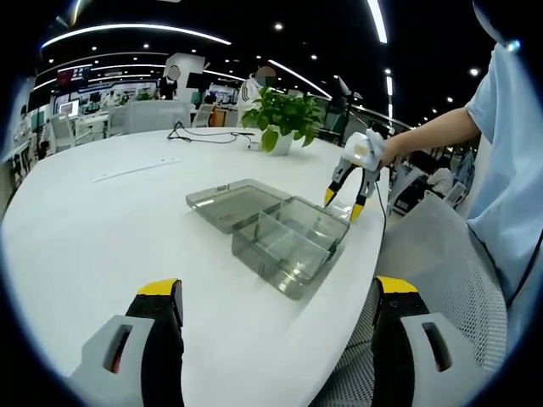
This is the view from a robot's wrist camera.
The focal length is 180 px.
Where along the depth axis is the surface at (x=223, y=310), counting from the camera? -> It's roughly 6 in from the lens.
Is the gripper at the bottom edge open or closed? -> The gripper is open, with its two fingers wide apart.
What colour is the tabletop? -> White.
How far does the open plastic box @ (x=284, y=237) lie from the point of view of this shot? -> Roughly 9 in.
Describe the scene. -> A clear plastic box with its lid open sits on a white table in an office, with a potted green plant behind it. On the right, a person in light blue holds a gripper with yellow-tipped fingers near the box. Desks, chairs and people are visible in the background under bright strip lights.
